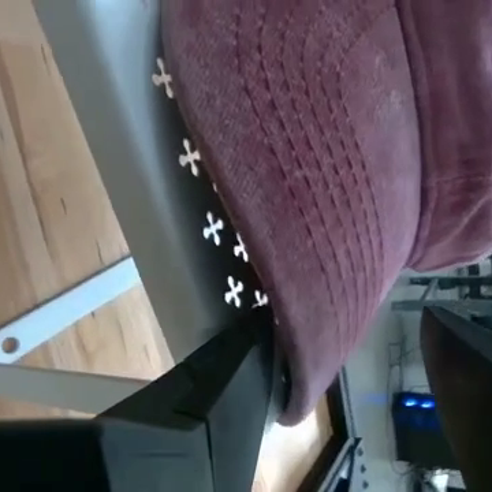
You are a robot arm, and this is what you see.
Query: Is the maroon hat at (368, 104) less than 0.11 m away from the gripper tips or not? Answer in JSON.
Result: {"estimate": true}
